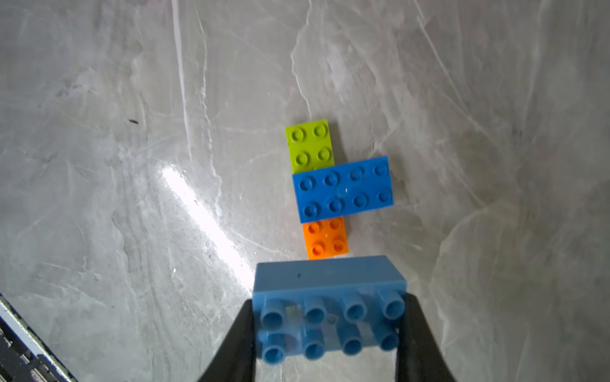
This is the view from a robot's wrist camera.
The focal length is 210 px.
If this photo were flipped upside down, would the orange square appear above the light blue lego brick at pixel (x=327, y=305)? No
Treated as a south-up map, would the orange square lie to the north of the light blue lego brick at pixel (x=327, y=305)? No
